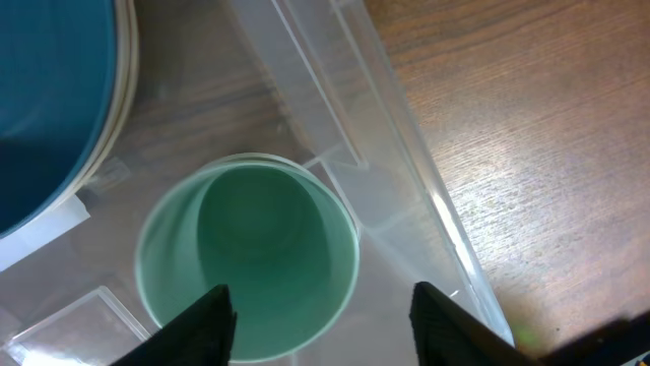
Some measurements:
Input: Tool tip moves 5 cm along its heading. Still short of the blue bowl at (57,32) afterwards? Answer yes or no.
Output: Yes.
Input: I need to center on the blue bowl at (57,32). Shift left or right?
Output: Left.
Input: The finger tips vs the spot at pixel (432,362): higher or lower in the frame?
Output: Higher.
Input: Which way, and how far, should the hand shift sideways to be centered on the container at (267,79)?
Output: Left 3.8 cm.
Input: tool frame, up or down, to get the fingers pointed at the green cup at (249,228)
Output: Down.
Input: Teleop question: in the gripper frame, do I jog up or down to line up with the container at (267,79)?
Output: Up.
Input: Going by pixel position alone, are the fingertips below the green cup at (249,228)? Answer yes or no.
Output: Yes.
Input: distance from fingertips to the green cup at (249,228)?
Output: ~13.4 cm.
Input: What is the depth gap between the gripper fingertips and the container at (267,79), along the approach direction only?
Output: ~15.3 cm.
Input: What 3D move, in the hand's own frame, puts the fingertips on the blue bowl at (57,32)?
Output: Left 14.5 cm / up 6.8 cm / forward 12.4 cm.
